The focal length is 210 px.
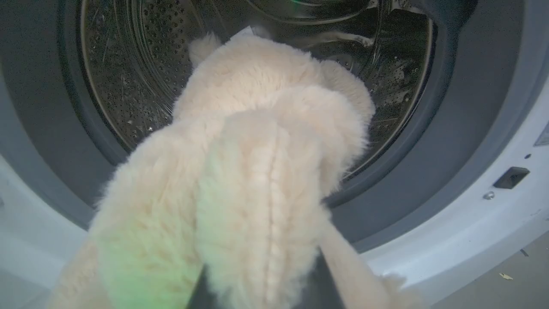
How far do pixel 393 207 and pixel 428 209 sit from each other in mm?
32

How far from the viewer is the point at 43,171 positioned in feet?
0.44

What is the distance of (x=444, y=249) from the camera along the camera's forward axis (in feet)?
0.70

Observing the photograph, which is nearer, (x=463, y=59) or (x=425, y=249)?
(x=463, y=59)

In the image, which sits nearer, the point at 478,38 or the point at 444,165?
the point at 478,38

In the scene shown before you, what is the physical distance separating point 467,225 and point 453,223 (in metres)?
0.02

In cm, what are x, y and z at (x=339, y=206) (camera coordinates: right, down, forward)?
(8.3, 6.9, 25.1)

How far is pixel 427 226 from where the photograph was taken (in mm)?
188

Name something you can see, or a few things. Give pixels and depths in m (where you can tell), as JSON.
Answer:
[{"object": "perforated steel drum", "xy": [128, 85]}, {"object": "grey gasket", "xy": [450, 128], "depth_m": 0.172}]

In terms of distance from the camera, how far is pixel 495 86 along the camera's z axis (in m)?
0.13

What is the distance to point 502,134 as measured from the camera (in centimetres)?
13.3

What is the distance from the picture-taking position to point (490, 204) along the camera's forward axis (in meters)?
0.17

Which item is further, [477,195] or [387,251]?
[387,251]

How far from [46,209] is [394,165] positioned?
1.058 ft

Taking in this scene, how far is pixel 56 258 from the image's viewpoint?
7.26 inches

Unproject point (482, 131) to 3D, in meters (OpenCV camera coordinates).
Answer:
(0.156, -0.013, 0.146)

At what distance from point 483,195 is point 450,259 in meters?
0.09

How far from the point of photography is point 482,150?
14.6 centimetres
